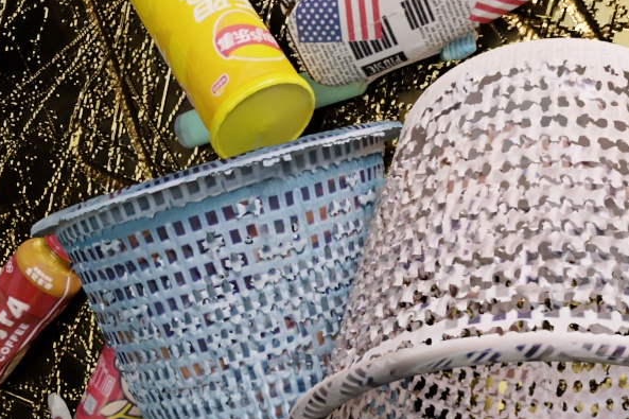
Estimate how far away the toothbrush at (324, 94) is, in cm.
65.4
